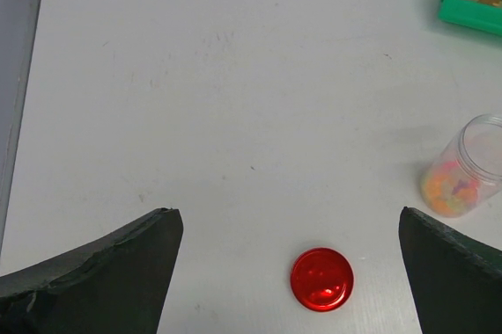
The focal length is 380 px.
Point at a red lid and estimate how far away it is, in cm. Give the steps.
Location: (321, 271)
Edges: (299, 257), (344, 302)
Size in the image = sqrt((344 - 299)^2 + (302 - 257)^2) = 64 px
Physical size ≈ 6.3 cm
Depth = focal length * physical size / size in the image = 380 * 6.3 / 64 = 37.4 cm
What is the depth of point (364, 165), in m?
0.445
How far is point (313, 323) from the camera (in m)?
0.382
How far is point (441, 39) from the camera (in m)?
0.513
